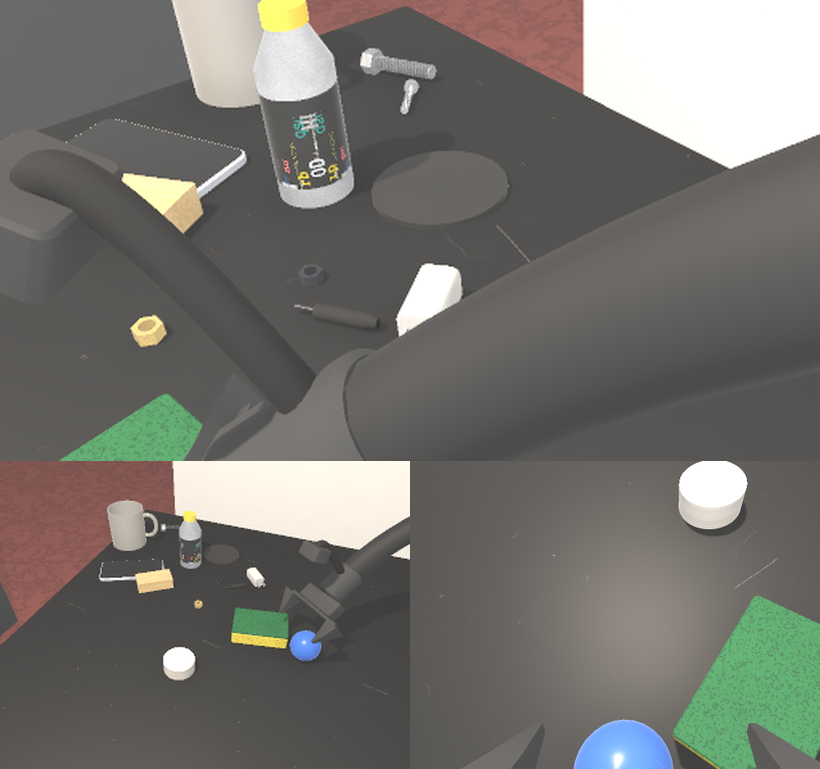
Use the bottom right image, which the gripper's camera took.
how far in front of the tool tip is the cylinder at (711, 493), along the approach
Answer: 17.8 cm.
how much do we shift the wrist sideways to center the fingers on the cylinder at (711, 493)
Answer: 5.6 cm to the right.
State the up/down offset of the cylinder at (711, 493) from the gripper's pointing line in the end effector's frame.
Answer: 8.8 cm up.
